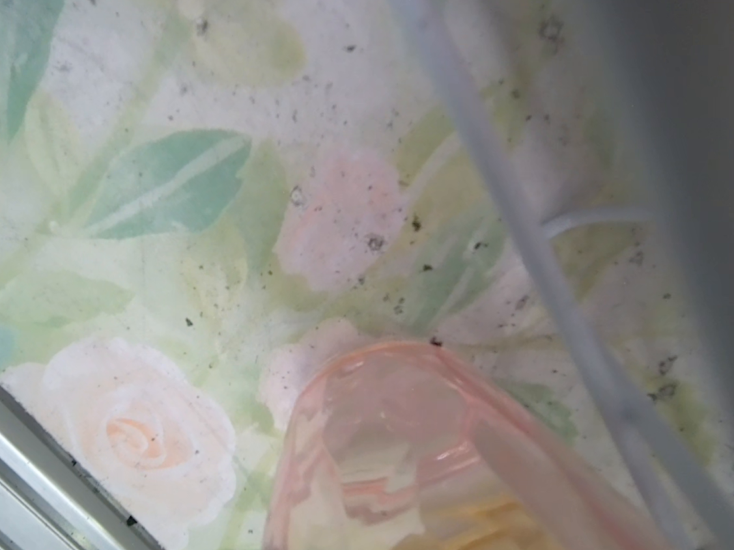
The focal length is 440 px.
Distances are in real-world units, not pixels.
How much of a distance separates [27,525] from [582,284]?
0.222m

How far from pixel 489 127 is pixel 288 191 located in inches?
2.14

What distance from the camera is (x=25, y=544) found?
148 mm

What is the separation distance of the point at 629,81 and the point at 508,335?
6.8 centimetres

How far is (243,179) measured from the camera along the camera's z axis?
0.397 ft

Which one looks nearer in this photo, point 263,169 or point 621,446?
point 263,169

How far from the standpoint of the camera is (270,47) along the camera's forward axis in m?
0.113

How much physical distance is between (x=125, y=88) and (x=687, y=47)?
0.137 metres

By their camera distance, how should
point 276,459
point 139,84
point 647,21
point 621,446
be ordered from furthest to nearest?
1. point 621,446
2. point 276,459
3. point 647,21
4. point 139,84

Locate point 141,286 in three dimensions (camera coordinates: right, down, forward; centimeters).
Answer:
(-7.0, 0.3, 12.4)

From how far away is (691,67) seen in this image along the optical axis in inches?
5.26

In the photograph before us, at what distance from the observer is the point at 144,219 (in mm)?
118

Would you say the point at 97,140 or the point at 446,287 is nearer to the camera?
the point at 97,140

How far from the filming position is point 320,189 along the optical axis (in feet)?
0.413

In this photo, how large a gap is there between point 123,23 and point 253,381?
0.338ft

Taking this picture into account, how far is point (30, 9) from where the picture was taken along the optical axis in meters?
0.098

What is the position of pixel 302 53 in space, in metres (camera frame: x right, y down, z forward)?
(-0.018, -0.052, 0.115)

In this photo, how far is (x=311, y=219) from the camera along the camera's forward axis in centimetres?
12.8

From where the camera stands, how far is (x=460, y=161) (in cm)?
13.1

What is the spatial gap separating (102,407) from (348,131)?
11.8 centimetres

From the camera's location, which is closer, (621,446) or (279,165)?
(279,165)

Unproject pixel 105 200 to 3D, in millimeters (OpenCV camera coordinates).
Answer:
(-76, -21, 115)

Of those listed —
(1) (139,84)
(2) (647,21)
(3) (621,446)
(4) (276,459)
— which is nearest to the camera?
(1) (139,84)
